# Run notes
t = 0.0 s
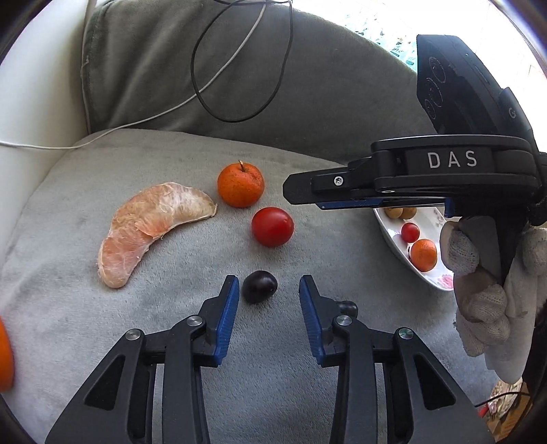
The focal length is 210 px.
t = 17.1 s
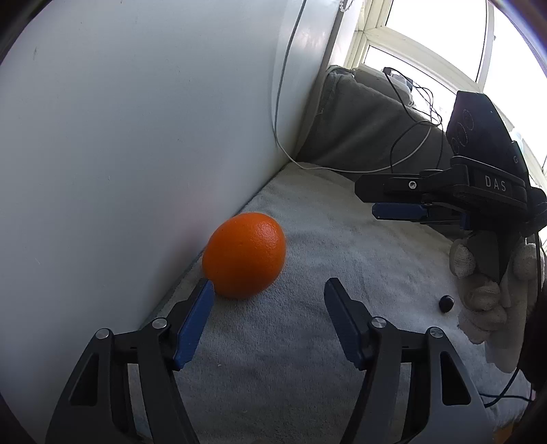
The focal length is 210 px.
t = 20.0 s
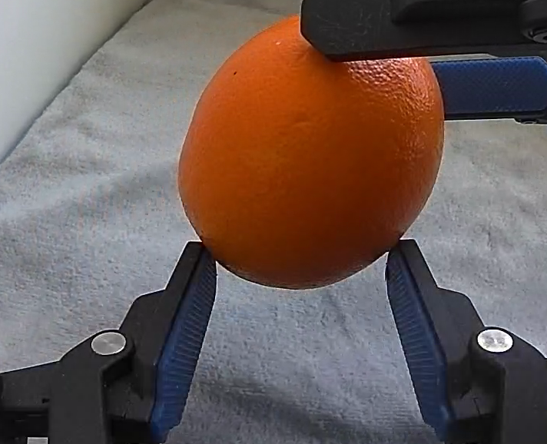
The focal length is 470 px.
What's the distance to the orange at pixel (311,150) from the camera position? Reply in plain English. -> The range from the camera to the orange at pixel (311,150) is 90 mm.
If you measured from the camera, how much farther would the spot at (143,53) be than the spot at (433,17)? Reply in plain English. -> The spot at (143,53) is farther from the camera than the spot at (433,17) by 192 mm.
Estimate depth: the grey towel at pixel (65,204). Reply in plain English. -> The distance between the lens and the grey towel at pixel (65,204) is 195 mm.
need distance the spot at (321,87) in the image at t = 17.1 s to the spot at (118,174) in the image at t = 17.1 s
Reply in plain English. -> The distance separating the spot at (321,87) in the image at t = 17.1 s and the spot at (118,174) in the image at t = 17.1 s is roughly 371 mm.
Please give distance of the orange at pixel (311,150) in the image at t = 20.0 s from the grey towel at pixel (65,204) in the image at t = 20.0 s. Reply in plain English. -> Measured in 3D, the distance from the orange at pixel (311,150) in the image at t = 20.0 s to the grey towel at pixel (65,204) in the image at t = 20.0 s is 145 mm.
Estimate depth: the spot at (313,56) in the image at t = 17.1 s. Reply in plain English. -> The image puts the spot at (313,56) in the image at t = 17.1 s at a depth of 242 mm.
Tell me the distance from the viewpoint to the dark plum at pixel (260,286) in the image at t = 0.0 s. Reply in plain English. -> The estimated depth of the dark plum at pixel (260,286) in the image at t = 0.0 s from the camera is 129 mm.
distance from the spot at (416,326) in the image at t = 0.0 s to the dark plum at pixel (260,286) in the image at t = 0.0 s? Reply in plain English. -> The spot at (416,326) in the image at t = 0.0 s and the dark plum at pixel (260,286) in the image at t = 0.0 s are 160 mm apart.
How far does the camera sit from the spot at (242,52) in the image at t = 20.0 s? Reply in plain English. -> The spot at (242,52) in the image at t = 20.0 s sits 102 mm from the camera.
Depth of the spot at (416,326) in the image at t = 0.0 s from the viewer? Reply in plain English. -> Looking through the camera, the spot at (416,326) in the image at t = 0.0 s is about 150 mm away.
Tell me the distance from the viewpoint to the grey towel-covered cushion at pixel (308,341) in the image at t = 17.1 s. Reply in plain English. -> The depth of the grey towel-covered cushion at pixel (308,341) in the image at t = 17.1 s is 151 mm.
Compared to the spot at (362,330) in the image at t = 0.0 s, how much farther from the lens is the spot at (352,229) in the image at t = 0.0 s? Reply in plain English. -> The distance from the camera to the spot at (352,229) in the image at t = 0.0 s exceeds that to the spot at (362,330) in the image at t = 0.0 s by 141 mm.
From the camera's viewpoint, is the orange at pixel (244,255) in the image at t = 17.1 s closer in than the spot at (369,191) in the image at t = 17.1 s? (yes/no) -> no
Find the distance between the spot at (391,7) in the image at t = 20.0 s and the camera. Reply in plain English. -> The image puts the spot at (391,7) in the image at t = 20.0 s at a depth of 78 mm.
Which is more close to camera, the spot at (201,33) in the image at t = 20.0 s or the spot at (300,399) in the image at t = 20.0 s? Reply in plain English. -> Of the spot at (201,33) in the image at t = 20.0 s and the spot at (300,399) in the image at t = 20.0 s, the shallower in depth is the spot at (300,399) in the image at t = 20.0 s.
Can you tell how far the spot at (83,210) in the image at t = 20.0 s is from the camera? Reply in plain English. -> Judging by eye, the spot at (83,210) in the image at t = 20.0 s is 196 mm from the camera.
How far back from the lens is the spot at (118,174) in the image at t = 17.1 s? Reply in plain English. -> The distance from the camera to the spot at (118,174) in the image at t = 17.1 s is 75 mm.
